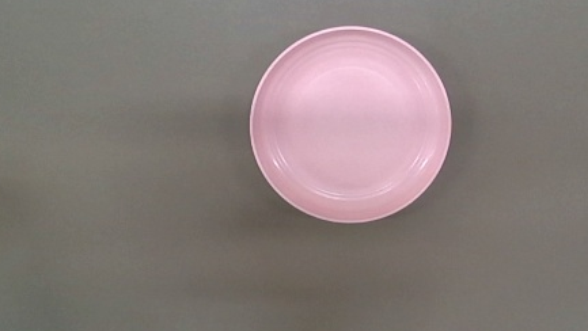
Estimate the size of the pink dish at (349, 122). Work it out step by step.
True span ≈ 19.8 cm
Edge pixels: (250, 124), (451, 124)
Span in pixels = 451 − 250 = 201 px
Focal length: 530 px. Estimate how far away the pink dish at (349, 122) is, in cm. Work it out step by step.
Depth = focal length × true span / span in pixels = 530 × 19.8 / 201 = 52.2 cm
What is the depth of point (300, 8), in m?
0.50
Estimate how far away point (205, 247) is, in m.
0.58
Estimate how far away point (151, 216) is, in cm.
56.8
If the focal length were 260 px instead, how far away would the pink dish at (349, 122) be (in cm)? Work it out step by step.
Depth = focal length × true span / span in pixels = 260 × 19.8 / 201 = 25.6 cm
